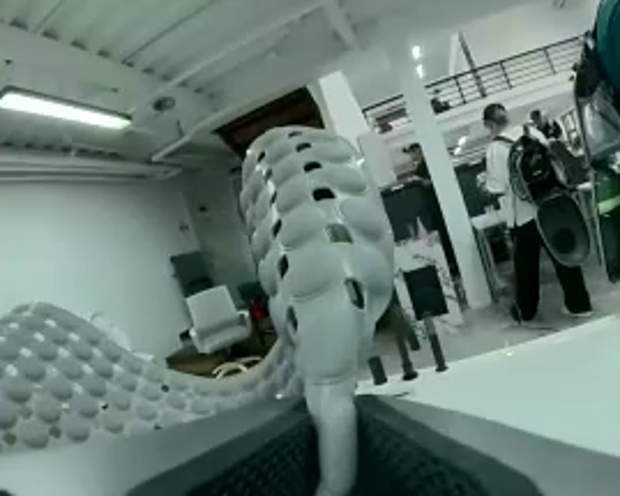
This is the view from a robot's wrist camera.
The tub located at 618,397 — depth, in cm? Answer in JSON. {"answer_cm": 57}
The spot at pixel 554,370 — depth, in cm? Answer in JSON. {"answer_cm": 78}
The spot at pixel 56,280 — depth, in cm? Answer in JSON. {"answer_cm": 308}
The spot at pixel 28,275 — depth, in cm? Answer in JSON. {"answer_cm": 282}
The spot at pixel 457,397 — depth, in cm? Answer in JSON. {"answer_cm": 86}
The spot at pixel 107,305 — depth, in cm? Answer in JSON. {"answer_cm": 358}
